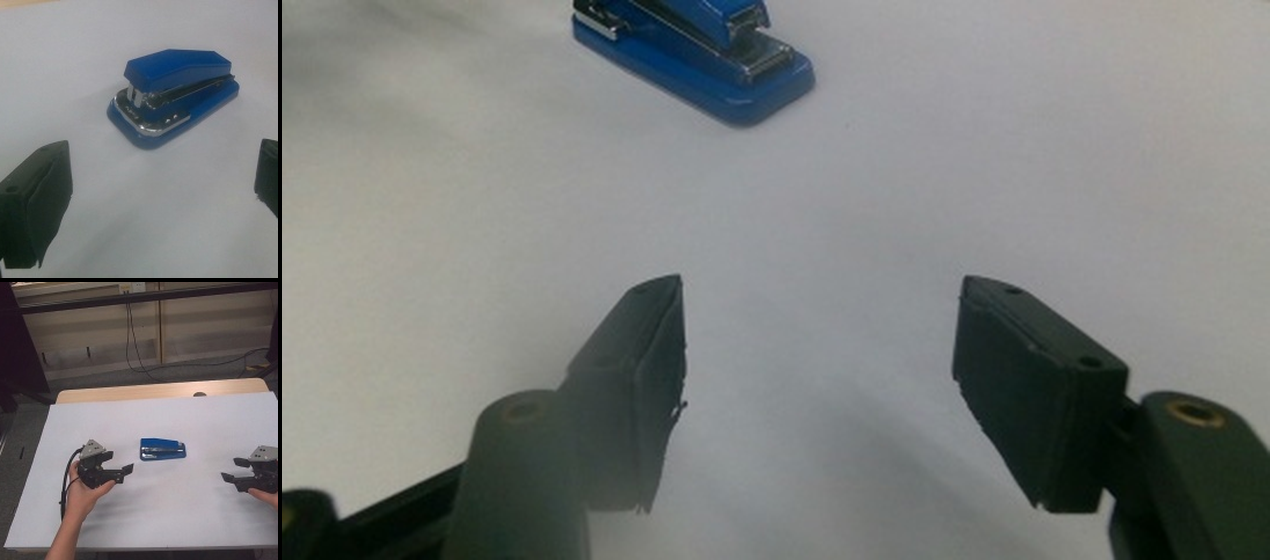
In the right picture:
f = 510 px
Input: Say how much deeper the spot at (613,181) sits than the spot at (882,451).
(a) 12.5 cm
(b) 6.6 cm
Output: b
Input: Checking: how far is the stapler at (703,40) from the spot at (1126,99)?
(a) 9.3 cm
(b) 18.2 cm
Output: b
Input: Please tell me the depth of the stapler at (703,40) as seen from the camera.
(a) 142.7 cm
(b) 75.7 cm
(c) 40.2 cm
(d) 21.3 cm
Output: d
